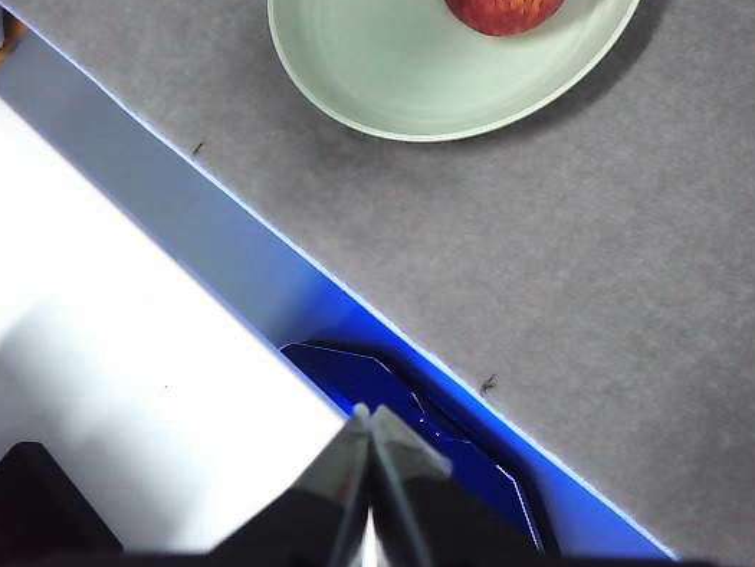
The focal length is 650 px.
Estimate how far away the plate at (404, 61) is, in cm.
33.8
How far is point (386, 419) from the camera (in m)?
0.126
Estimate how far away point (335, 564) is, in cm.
8.7
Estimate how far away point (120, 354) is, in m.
0.373
